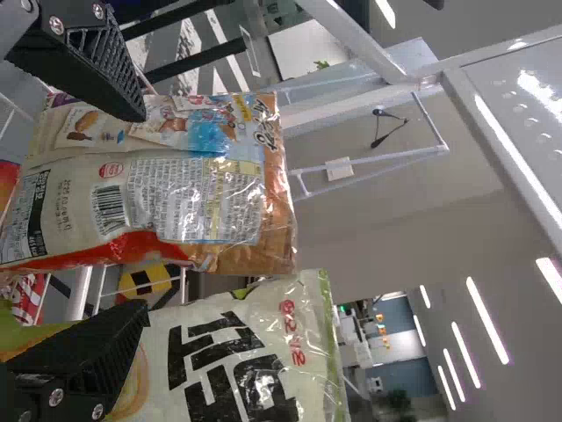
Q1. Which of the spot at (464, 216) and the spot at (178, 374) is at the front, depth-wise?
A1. the spot at (178, 374)

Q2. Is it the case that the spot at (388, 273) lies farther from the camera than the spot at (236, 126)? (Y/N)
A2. Y

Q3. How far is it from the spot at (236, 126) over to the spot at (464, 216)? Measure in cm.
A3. around 142.2 cm

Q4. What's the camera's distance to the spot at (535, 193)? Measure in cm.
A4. around 21.6 cm

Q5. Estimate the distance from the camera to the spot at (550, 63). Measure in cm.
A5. around 27.0 cm

